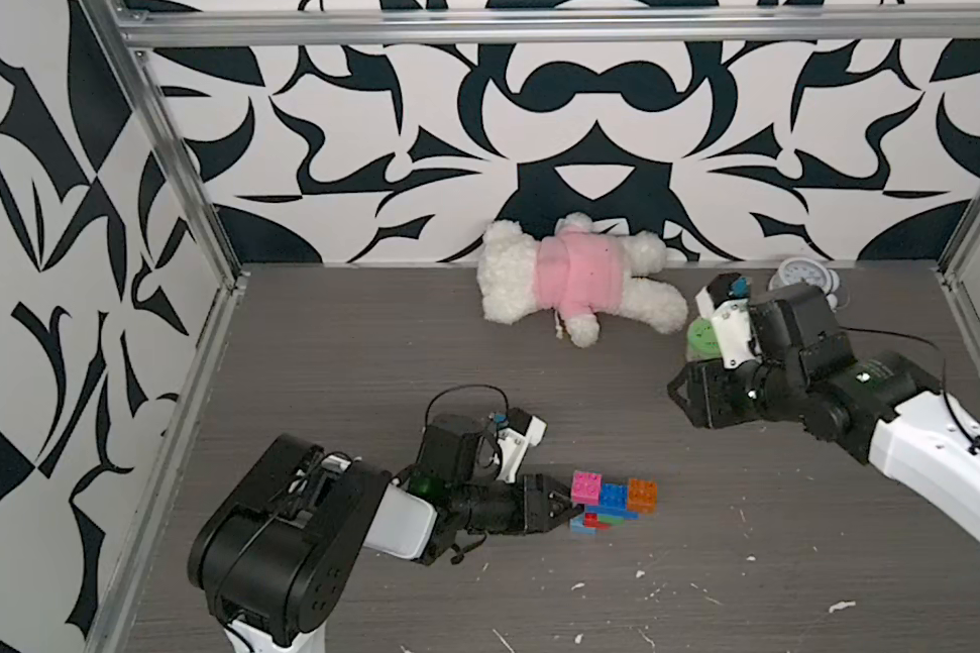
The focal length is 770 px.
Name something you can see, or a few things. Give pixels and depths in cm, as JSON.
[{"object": "white plush toy pink shirt", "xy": [578, 273], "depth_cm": 109.8}]
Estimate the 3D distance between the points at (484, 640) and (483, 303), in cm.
47.0
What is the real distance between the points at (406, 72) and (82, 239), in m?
0.45
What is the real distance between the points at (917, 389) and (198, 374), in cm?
100.6
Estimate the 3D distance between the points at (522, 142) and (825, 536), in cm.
67.1
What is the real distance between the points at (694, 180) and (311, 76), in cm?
56.3
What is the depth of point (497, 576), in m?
0.91
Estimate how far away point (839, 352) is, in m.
0.64
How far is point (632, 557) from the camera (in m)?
0.92
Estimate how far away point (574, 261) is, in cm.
110.1
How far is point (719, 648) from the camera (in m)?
0.86
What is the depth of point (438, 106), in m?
1.06
